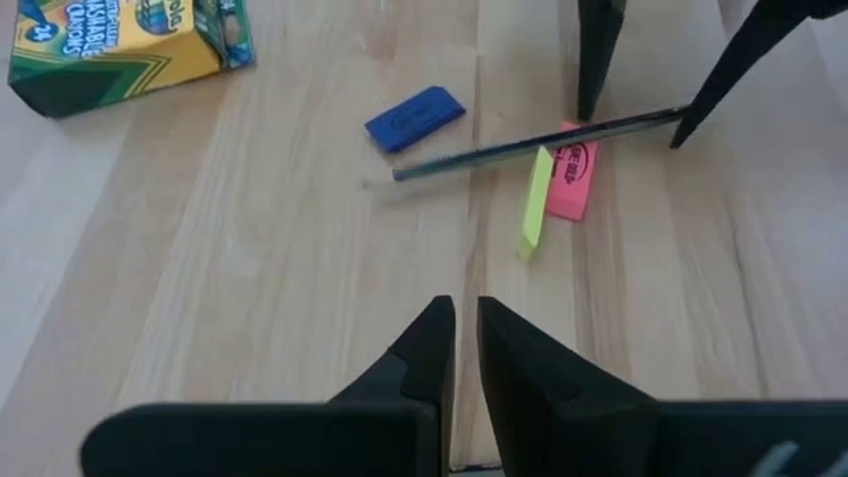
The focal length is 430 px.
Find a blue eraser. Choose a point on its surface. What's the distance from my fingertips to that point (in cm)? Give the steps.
Where the fingertips would meet: at (467, 317), depth ≈ 11.0 cm
Blue eraser: at (414, 117), depth ≈ 21.3 cm
Ahead = object depth − fingertip depth = 21.3 − 11.0 = 10.3 cm
Right of the fingertips ≈ -1.7 cm
Down from the fingertips ≈ -8.1 cm
Distance = √(ahead² + right² + down²) = √(10.3² + (-1.7)² + (-8.1)²) = 13.2 cm
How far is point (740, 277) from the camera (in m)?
0.177
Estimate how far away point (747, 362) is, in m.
0.163
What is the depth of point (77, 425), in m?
0.166
